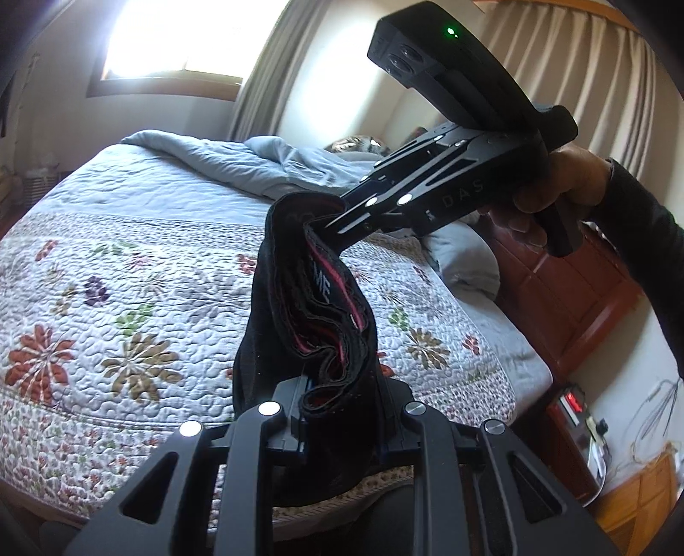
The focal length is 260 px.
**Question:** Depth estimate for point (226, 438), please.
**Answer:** From the viewpoint of this photo, point (226, 438) is 6.4 centimetres away.

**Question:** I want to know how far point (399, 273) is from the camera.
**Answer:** From the lens, point (399, 273) is about 86.9 centimetres away.

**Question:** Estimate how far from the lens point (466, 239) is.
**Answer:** The camera sees point (466, 239) at a depth of 96.2 centimetres.

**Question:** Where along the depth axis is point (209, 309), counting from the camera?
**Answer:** The camera sees point (209, 309) at a depth of 46.3 centimetres.

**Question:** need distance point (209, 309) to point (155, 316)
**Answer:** From point (209, 309) to point (155, 316) it is 11.1 centimetres.

